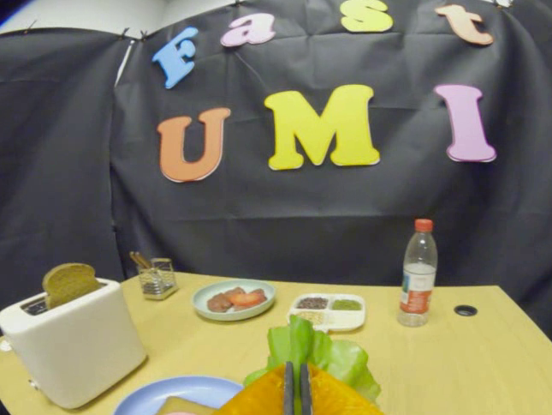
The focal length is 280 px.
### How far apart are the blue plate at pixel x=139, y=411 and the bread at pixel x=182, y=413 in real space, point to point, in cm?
7.9 centimeters

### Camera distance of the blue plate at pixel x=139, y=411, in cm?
22.1 centimeters

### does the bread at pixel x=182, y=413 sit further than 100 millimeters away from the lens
yes

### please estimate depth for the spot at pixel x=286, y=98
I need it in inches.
35.0 inches

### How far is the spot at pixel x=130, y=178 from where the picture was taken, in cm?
105.5 centimeters

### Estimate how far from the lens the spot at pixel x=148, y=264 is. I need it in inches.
26.7 inches

